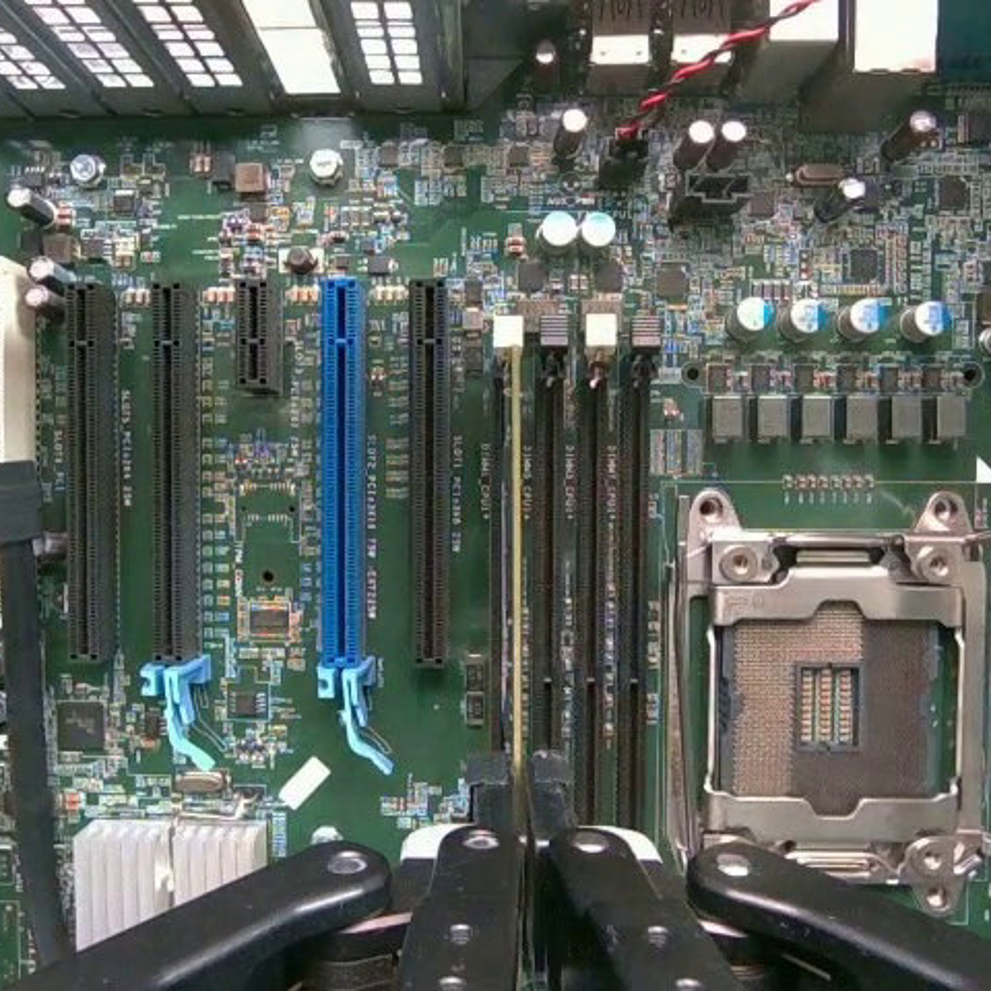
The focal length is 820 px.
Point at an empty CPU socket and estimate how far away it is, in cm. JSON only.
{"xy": [833, 702], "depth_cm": 19.4}
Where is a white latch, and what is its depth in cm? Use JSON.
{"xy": [508, 327], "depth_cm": 17.7}
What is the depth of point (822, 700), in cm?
19.3
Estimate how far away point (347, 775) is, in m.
0.199
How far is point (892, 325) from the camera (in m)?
0.193
